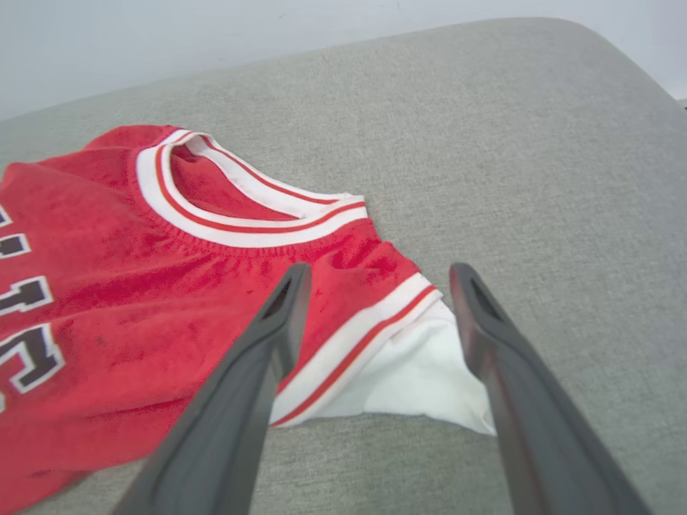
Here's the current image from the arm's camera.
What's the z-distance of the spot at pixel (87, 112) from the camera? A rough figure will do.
36 cm
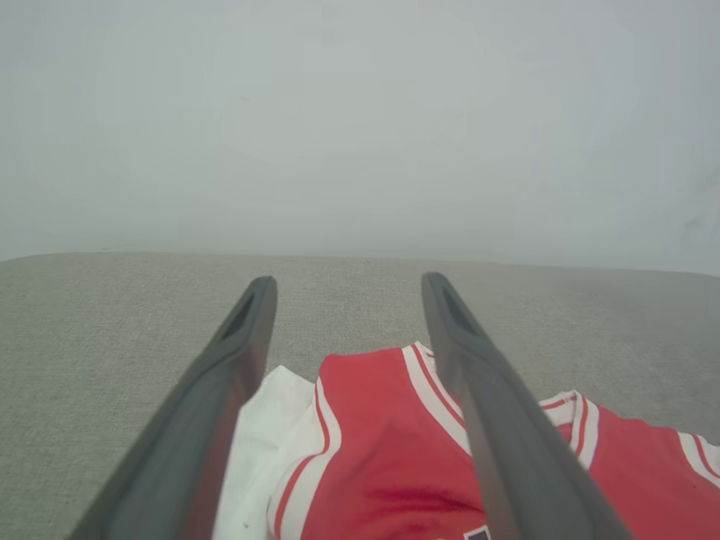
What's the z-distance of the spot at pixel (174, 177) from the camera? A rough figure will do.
57 cm
